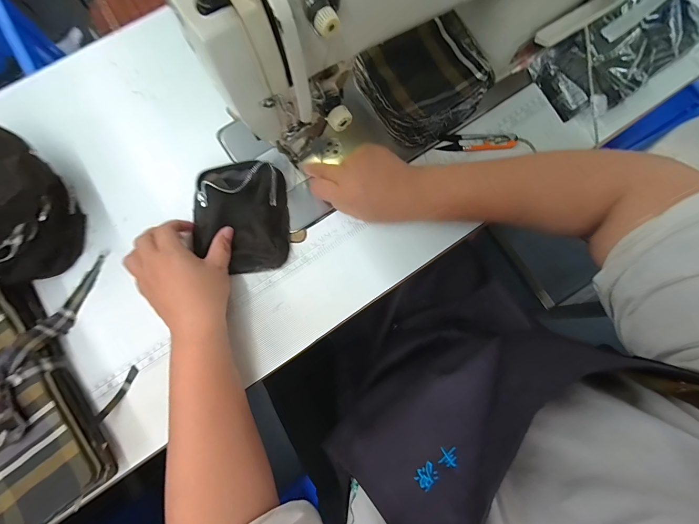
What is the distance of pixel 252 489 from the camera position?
0.289 metres

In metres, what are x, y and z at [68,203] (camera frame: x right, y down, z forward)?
(-0.346, -0.072, 0.387)

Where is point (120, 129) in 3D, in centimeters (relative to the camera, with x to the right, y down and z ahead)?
(-31.0, -17.9, 42.6)

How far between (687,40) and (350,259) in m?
0.430

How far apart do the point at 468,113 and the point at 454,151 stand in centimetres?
5.0

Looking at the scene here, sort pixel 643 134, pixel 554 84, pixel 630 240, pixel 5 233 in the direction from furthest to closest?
1. pixel 643 134
2. pixel 554 84
3. pixel 5 233
4. pixel 630 240

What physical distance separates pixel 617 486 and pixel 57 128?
26.49 inches

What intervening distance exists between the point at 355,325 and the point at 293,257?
184 millimetres

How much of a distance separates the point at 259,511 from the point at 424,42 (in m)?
0.523

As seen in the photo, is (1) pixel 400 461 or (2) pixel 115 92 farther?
(2) pixel 115 92

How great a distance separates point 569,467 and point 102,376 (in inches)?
17.62

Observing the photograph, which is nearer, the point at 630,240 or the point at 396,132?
the point at 630,240

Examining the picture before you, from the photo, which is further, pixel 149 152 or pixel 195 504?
pixel 149 152

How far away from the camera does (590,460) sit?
198 mm

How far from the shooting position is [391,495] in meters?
0.240

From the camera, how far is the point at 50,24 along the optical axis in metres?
1.097

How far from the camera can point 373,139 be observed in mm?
429

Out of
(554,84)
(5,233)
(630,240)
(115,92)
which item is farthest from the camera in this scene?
(115,92)

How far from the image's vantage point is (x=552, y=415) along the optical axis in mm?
231

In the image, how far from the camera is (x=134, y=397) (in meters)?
0.348

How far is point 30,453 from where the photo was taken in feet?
1.004

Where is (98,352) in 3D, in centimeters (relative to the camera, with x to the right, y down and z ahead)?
(-28.8, 10.3, 36.1)

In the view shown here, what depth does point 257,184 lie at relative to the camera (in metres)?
0.372
